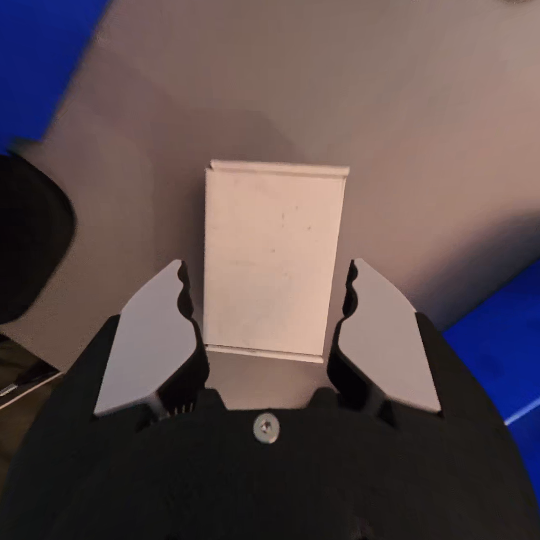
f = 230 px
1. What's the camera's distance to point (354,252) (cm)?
That's 23 centimeters.
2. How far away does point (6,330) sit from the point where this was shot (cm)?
Looks like 27 centimeters.
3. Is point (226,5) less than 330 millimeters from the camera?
yes
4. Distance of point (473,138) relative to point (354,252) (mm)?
approx 143 millimeters
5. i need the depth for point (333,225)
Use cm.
Estimated at 17 centimeters.
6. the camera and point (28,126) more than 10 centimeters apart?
yes
